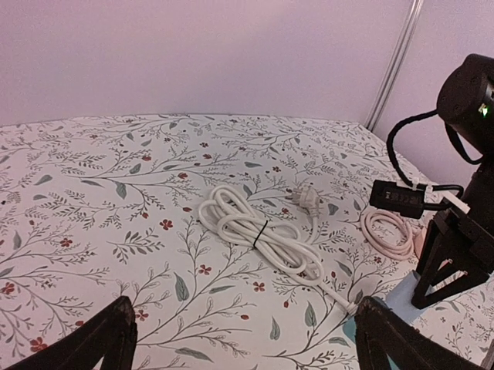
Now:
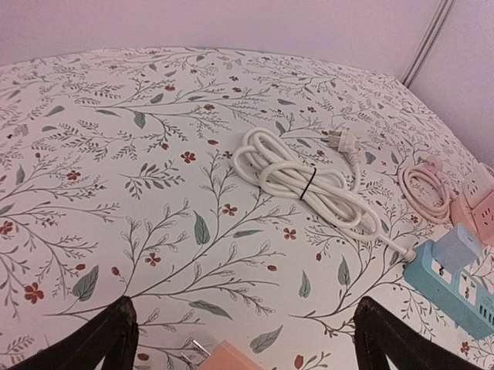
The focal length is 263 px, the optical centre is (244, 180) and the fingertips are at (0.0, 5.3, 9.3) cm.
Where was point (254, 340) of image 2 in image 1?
out of view
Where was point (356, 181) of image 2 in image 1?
[313, 232]
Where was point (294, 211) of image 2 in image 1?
[262, 267]
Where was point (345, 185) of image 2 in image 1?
[300, 236]
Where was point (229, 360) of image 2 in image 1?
out of view
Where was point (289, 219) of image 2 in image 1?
[258, 274]
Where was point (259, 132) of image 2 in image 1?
[221, 189]
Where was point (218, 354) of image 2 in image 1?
out of view
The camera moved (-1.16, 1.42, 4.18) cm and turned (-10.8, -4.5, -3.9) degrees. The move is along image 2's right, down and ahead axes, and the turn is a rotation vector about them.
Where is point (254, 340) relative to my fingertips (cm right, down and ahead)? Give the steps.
Same point in image 1: out of view, so can't triangulate
Estimated depth ≈ 17.6 cm
Right of the camera ≈ 0.7 cm
Down from the camera ≈ 12.2 cm
From the fingertips = (right, down, depth) - fingertips = (0.7, 12.2, 17.6) - (0.0, 5.3, 9.3) = (0.7, 6.9, 8.3) cm
Between the fingers? no
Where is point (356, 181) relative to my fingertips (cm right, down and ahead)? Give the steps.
Same point in image 1: (313, 232)
Lens distortion: too large to triangulate
Estimated depth ≈ 31.4 cm
Right of the camera ≈ 14.3 cm
Down from the camera ≈ 0.1 cm
From the fingertips = (right, down, depth) - fingertips = (14.3, 0.1, 31.4) - (0.0, 5.3, 9.3) = (14.3, -5.2, 22.1) cm
Between the fingers? no
